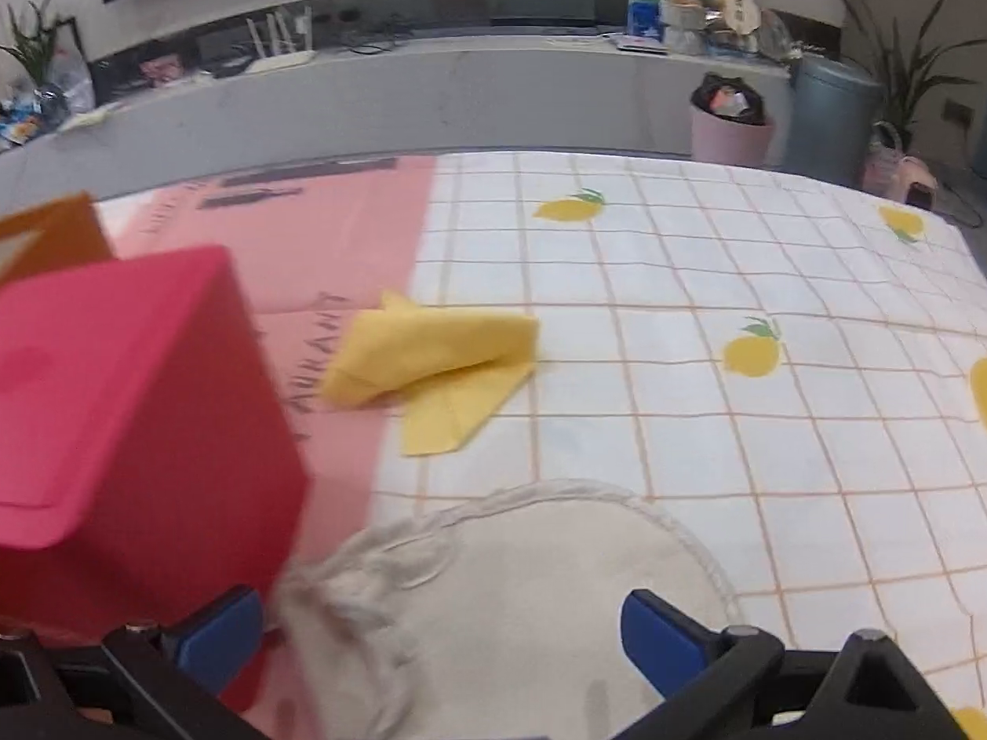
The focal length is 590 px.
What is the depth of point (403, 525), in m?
0.229
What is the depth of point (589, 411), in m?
0.263
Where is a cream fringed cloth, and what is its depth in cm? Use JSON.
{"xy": [472, 621], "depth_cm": 20.3}
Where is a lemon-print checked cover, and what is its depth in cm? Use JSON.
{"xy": [807, 377], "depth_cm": 26.7}
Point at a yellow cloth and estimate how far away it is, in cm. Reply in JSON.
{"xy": [454, 362], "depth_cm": 27.5}
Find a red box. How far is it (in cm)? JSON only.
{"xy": [92, 461], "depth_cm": 10.8}
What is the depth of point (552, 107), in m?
1.340
